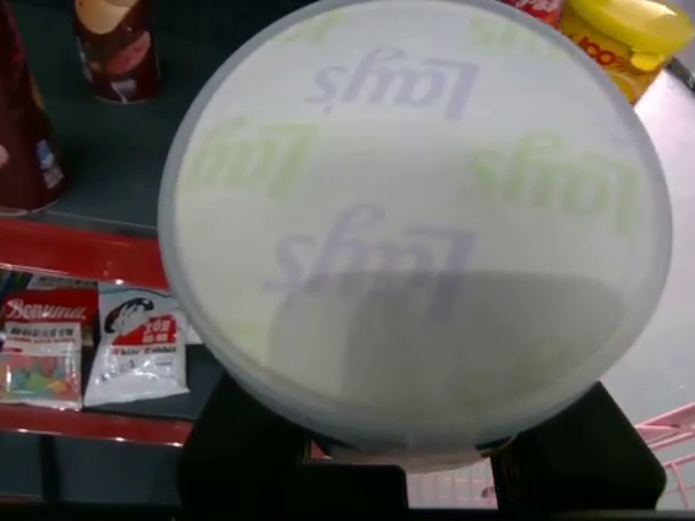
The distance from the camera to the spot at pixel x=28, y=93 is 29.9 cm.
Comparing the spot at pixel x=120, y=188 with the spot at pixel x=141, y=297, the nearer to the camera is the spot at pixel x=120, y=188.
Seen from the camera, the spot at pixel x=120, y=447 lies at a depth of 100.4 cm.
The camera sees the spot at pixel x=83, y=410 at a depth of 67.7 cm.
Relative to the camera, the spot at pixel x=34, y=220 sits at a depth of 34.7 cm.
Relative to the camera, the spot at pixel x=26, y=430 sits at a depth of 68.2 cm.
